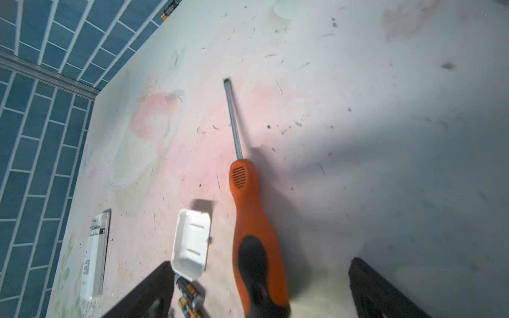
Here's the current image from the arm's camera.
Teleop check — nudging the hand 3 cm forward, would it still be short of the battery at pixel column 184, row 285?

Yes

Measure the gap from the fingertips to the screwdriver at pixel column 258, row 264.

~0.8 cm

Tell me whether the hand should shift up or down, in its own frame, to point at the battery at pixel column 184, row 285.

Down

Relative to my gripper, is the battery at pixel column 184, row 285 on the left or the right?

Left

